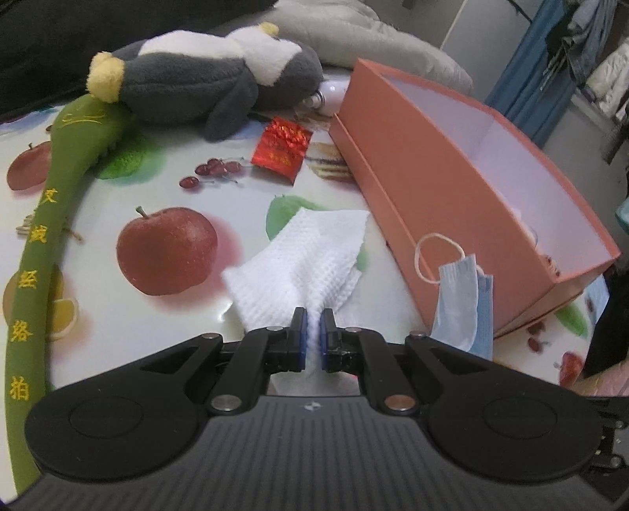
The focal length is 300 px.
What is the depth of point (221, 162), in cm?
29.6
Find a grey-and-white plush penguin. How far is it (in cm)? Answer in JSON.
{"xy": [212, 83], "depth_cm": 26.9}
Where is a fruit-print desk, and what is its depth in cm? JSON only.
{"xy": [118, 315], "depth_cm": 16.7}
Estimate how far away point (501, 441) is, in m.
0.040
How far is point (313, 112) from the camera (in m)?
0.421
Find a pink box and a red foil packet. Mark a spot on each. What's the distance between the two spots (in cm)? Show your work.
Pink box: pixel (452, 189), depth ≈ 20.5 cm
Red foil packet: pixel (281, 147), depth ≈ 31.4 cm
Offset in the image plane ≈ 15.6 cm
Depth offset = 31.4 − 20.5 = 10.9 cm
Straight-line distance = √(offset in the image plane² + depth offset²) = √(15.6² + 10.9²) = 19.0 cm
